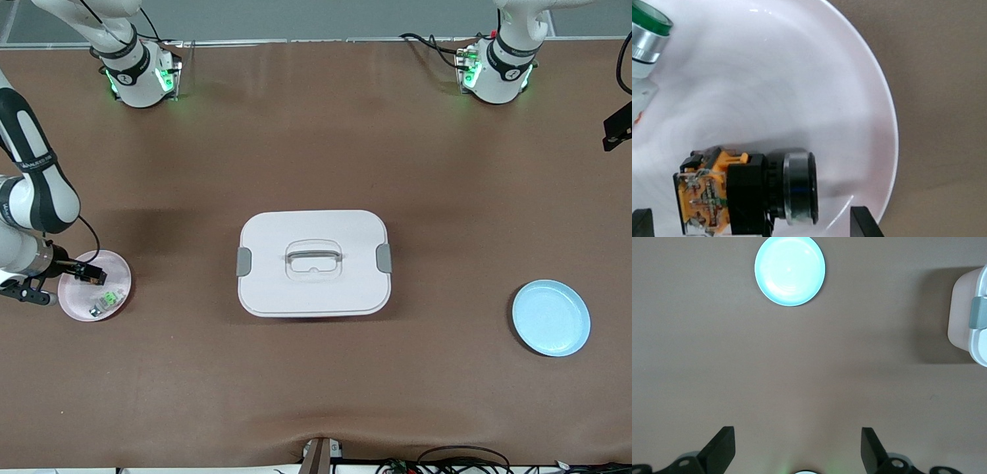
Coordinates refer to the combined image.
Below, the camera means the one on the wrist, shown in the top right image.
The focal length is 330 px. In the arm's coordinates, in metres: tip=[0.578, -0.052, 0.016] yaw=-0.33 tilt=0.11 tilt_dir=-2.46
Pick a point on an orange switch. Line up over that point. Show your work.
Orange switch: at (746, 191)
Spot straight below the gripper: (751, 212)
Gap right in the picture ≈ -0.001 m
Gap up in the picture ≈ 0.015 m
Picture right, in the arm's axes = (cos(yaw), sin(yaw)) = (cos(-0.33), sin(-0.33)) = (0.946, -0.324)
Picture up, in the arm's axes = (-sin(yaw), cos(yaw)) = (0.324, 0.946)
Move = gap right × picture right + gap up × picture up = -0.001 × (0.946, -0.324) + 0.015 × (0.324, 0.946) = (0.004, 0.015) m
Goal = tip + move = (0.578, -0.052) + (0.004, 0.015) = (0.582, -0.037) m
Distance to move = √(0.004² + 0.015²) = 0.016 m
Lined up before moving (within 0.02 m)? 0.016 < 0.02, so yes
